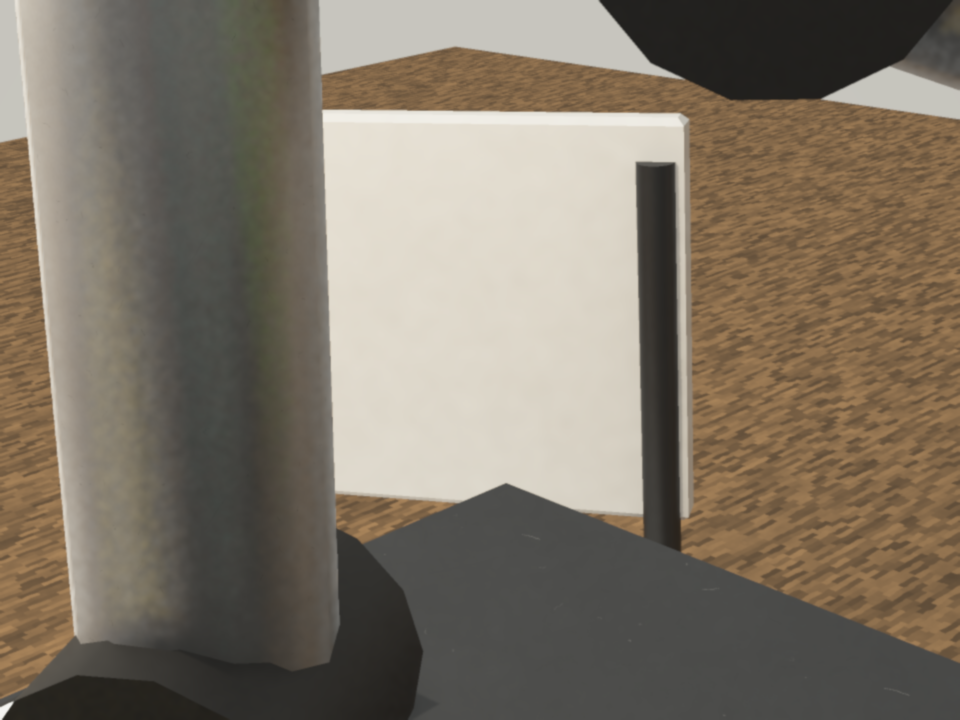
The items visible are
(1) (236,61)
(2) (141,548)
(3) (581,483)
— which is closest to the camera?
(1) (236,61)

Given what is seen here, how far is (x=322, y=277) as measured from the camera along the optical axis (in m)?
0.417

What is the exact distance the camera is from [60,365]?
40.7 centimetres

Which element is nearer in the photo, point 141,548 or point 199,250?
point 199,250

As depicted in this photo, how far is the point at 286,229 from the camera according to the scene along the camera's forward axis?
1.297ft

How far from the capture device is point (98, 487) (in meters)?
0.409

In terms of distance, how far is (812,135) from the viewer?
4760mm

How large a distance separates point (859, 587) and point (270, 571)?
2.011 metres

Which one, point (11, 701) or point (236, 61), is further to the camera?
point (11, 701)

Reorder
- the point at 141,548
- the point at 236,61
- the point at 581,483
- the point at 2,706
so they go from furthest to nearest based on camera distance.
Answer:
the point at 581,483 > the point at 2,706 > the point at 141,548 > the point at 236,61

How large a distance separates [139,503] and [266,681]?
0.054 m

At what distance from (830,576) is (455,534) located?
1.526 meters

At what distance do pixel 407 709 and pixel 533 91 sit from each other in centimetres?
510.5

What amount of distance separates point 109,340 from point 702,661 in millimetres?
468

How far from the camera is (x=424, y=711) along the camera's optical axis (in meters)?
0.771

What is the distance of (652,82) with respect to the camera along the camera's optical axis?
5.543 metres

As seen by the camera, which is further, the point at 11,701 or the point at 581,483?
the point at 581,483

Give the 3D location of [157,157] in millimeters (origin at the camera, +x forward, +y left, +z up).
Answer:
(375, 69, 43)

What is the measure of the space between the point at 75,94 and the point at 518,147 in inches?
34.28

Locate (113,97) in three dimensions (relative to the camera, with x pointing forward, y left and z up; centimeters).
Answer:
(37.1, 7.8, 5.6)

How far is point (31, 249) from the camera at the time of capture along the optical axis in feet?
13.447

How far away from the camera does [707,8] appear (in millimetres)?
385

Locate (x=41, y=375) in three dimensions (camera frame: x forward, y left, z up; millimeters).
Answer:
(3282, 821, -29)
